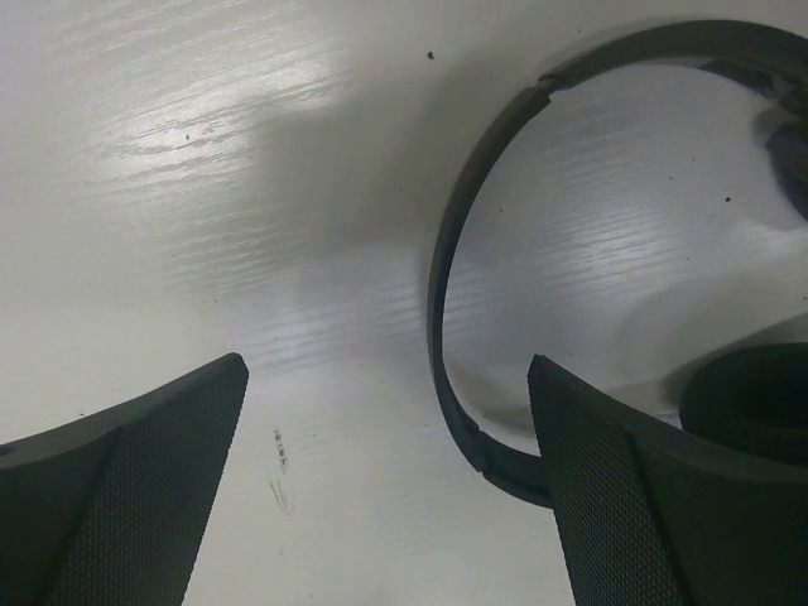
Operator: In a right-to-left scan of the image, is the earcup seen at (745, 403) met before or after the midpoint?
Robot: Before
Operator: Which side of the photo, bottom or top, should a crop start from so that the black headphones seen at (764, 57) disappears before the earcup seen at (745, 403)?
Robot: Top
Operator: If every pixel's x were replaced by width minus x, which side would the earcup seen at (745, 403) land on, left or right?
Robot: Left
